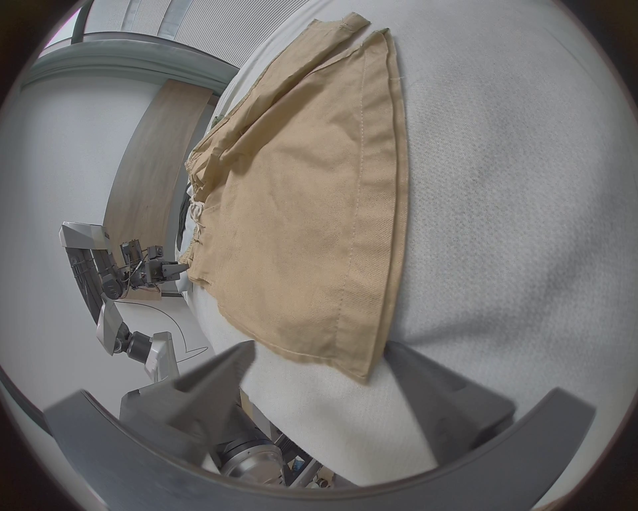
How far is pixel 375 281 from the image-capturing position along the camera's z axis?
0.075 m

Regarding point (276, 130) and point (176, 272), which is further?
point (176, 272)

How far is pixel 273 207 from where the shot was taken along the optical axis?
0.145 metres

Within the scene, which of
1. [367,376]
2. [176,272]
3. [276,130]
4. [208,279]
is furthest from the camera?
[176,272]

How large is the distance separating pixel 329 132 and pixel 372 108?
0.035 metres

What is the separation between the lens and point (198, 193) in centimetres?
31.9

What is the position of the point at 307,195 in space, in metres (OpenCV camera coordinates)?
(-0.007, -0.042, 0.115)

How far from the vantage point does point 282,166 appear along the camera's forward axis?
0.144 m

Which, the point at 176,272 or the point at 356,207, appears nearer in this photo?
the point at 356,207

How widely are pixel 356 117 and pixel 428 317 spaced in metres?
0.116

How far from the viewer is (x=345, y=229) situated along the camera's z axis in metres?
0.090

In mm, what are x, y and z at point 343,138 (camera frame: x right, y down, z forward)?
(16, -74, 96)

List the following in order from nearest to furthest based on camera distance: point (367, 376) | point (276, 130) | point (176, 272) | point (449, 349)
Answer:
point (449, 349) < point (367, 376) < point (276, 130) < point (176, 272)

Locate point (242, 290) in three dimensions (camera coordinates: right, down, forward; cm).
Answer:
(-7.6, 3.5, 16.5)

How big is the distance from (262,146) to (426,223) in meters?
0.194

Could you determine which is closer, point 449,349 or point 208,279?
point 449,349

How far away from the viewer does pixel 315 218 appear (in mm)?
107

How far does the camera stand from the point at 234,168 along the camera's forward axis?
0.732ft

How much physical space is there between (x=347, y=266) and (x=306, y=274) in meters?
0.031

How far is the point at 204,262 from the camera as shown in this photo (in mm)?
283

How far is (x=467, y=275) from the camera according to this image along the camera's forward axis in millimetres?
49

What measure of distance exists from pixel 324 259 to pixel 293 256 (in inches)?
1.15
